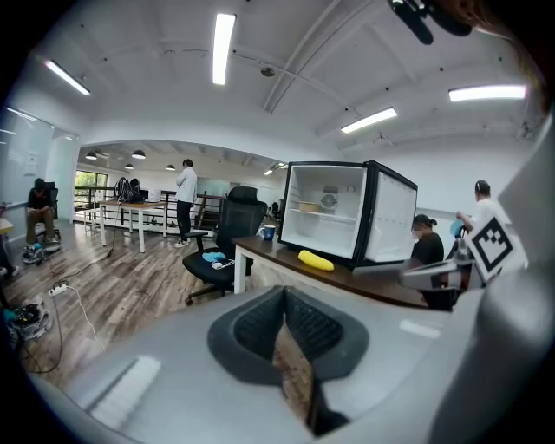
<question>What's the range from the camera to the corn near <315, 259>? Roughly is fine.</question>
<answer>Around 21 in</answer>
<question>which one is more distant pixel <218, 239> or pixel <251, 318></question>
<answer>Pixel <218, 239></answer>
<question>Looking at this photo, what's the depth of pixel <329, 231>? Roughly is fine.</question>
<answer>Around 32 in</answer>
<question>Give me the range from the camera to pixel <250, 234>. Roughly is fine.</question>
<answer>Around 48 in</answer>
